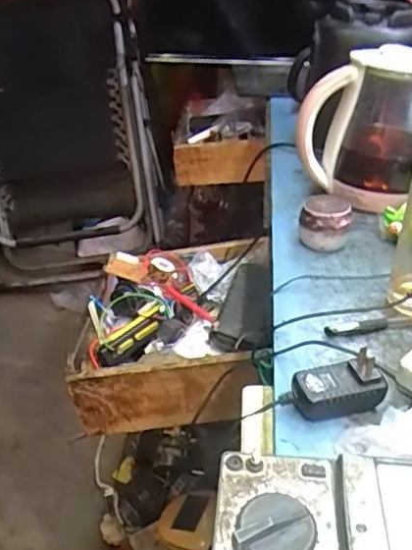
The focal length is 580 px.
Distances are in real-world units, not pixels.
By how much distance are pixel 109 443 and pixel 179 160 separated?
732 millimetres

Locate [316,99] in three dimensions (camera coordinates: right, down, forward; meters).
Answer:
(0.143, -0.226, 0.750)

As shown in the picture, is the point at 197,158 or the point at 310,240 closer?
the point at 310,240

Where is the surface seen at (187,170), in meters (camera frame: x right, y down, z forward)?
(-0.043, -0.250, 1.402)

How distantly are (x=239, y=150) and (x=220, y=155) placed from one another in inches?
1.90

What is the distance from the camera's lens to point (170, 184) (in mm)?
1999

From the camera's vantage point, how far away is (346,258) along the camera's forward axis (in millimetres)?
691

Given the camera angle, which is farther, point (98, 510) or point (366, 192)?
point (98, 510)

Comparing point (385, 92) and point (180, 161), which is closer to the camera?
point (385, 92)

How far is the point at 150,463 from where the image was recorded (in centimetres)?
138.2

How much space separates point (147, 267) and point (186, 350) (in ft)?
0.785

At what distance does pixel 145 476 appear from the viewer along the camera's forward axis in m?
1.369

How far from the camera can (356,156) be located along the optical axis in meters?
0.781

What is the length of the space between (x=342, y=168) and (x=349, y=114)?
7.2 cm

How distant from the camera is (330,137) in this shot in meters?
0.799

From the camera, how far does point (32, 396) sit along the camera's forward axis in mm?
1631

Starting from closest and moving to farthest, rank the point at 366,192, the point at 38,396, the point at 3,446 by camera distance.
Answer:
the point at 366,192 < the point at 3,446 < the point at 38,396

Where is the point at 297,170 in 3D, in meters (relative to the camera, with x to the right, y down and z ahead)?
(0.145, -0.165, 0.917)

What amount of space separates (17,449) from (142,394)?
0.921m

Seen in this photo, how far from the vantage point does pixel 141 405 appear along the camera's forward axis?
71.8 centimetres

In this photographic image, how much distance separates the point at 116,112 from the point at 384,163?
4.338ft

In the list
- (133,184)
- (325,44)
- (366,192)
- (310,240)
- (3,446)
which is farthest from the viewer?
(133,184)

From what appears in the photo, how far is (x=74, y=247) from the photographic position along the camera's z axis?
2144 mm
